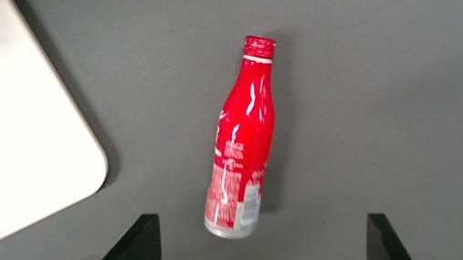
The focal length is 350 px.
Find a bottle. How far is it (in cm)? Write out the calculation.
Pixel: (246, 117)
Opposite edges: (226, 237), (261, 37)
Size in pixels = √((261 - 226)² + (237 - 37)²) = 203 px
True size ≈ 17.7 cm
Depth = focal length · true size / size in pixels = 350 · 17.7 / 203 = 30.5 cm
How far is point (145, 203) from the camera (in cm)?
35.7
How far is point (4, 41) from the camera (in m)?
0.329
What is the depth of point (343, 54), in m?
0.335
